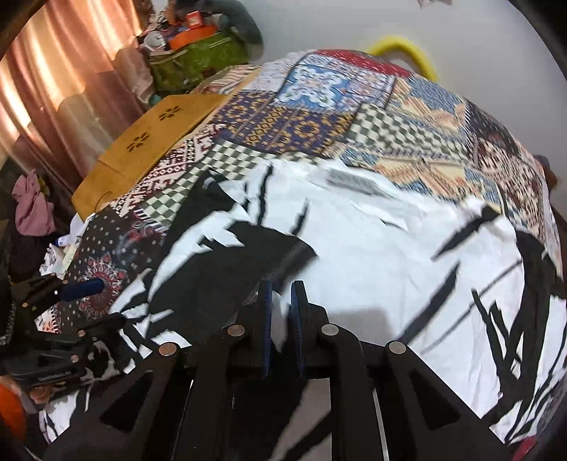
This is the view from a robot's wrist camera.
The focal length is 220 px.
What's the distance to the garment @ 372,255 from the camera position in millimeters?
=> 144 mm
Tell me the distance from the viewpoint to pixel 296,207. Give it in millimeters.
=> 190 mm
What distance separates the garment @ 372,255 from pixel 442,200 in millimeters?
=> 106 mm
From the viewpoint of this shot, is pixel 269,244 under 300 mm away? (Y/N)
=> Y
Pixel 232,106 and pixel 314,388: which one is nearer to the camera?
=> pixel 314,388
I'd like to know the distance between pixel 269,244 and pixel 296,207. Give it in millimeters.
=> 46 mm
